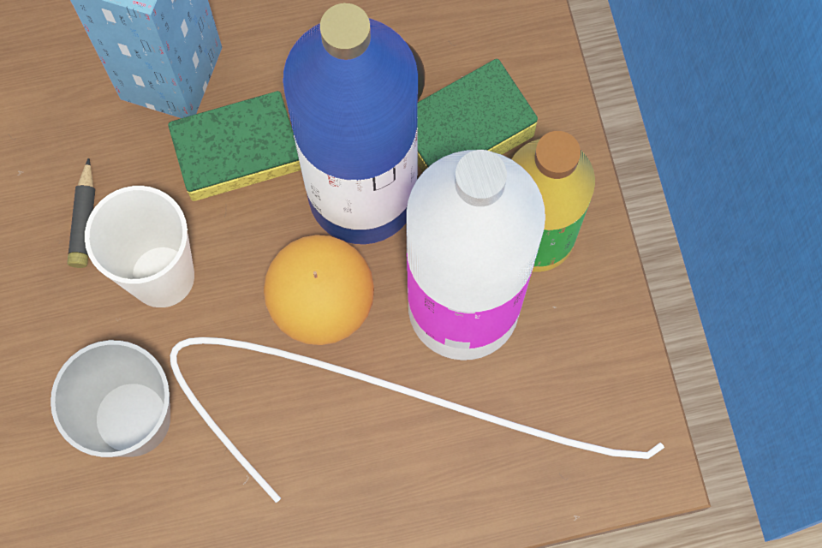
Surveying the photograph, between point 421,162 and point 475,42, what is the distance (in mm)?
124

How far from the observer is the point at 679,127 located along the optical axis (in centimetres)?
178.0

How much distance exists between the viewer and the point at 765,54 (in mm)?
1407

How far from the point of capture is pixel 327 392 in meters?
1.14

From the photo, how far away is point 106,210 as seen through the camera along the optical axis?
1069 mm

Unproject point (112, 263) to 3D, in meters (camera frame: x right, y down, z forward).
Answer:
(-0.225, -0.008, 1.104)

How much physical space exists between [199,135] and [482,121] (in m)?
0.23

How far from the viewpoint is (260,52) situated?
3.981 ft

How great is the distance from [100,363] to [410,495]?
0.830 feet

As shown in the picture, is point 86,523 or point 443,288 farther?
point 86,523

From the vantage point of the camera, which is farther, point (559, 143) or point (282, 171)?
point (282, 171)

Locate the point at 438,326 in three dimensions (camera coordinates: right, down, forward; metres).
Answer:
(0.020, 0.038, 1.060)

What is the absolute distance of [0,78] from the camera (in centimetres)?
120.8

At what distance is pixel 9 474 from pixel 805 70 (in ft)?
2.50

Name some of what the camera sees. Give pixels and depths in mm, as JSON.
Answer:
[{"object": "marker", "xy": [80, 218], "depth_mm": 1159}, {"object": "sponge", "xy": [235, 145], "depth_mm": 1161}]

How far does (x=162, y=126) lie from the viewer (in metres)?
1.20

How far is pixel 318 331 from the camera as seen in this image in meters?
1.09
